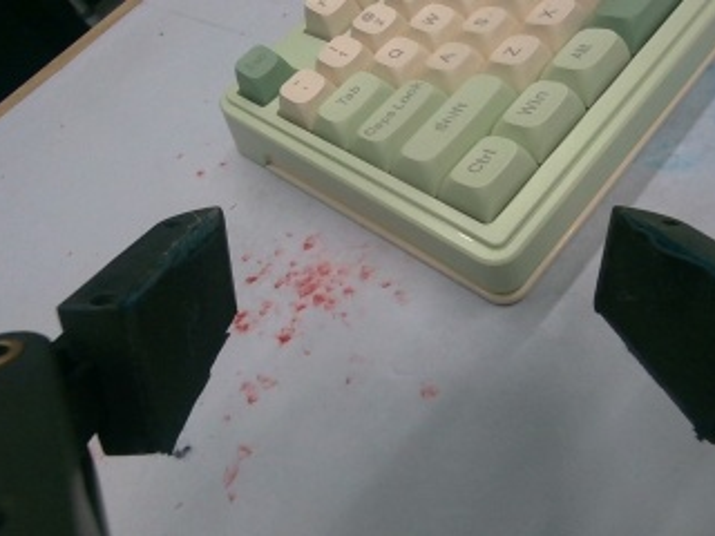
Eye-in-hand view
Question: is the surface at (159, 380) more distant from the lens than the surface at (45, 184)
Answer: nope

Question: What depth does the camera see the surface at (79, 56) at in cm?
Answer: 37.0cm

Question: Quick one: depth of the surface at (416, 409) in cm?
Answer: 12.9cm

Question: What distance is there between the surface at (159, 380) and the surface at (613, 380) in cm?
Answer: 9.9cm

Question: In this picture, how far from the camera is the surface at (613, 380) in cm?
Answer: 11.2cm

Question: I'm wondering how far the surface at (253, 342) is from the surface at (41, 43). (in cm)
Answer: 165.5cm

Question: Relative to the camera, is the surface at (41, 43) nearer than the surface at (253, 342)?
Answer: nope

